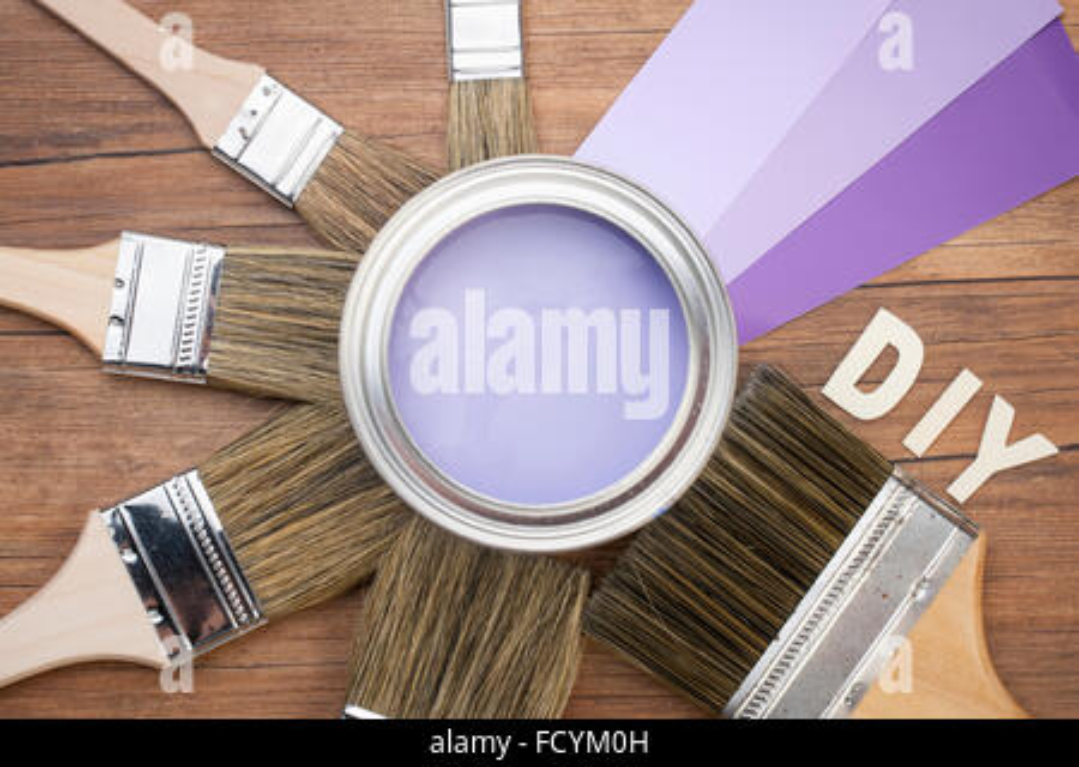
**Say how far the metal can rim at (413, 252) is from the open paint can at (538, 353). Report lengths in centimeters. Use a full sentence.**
A straight line from the metal can rim at (413, 252) to the open paint can at (538, 353) would be 4.6 cm long.

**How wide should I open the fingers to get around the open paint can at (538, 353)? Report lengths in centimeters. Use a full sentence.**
The physical width of the open paint can at (538, 353) comes out to 11.0 cm.

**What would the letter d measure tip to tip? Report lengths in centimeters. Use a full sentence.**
The estimated length of the letter d is 3.2 cm.

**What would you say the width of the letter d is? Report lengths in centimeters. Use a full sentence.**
In reality, the letter d is 2.2 cm wide.

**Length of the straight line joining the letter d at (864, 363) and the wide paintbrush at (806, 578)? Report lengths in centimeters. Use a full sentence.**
The letter d at (864, 363) and the wide paintbrush at (806, 578) are 6.8 cm apart.

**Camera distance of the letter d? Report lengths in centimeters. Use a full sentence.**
The distance between the lens and the letter d is 44.9 cm.

